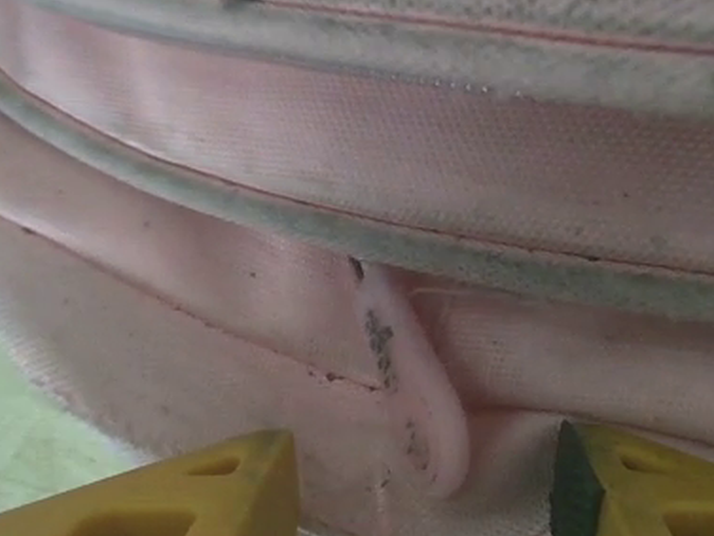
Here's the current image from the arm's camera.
What distance separates pixel 413,485 from the camera in cm? 10.5
For this image, determine the depth of pixel 385,317. Give it in cm. 10.7
Can you tell how far pixel 366,464 is from the camera in cm? 10.9
How long would a straight line from pixel 366,464 to pixel 389,368 be in cm? 1.4
Looking at this photo, what's the depth of pixel 389,368 in cm? 10.8
From the camera, how far is pixel 597,322 in cm? 9.6
Between pixel 597,322 and pixel 413,485, how far is it in cm? 3.4
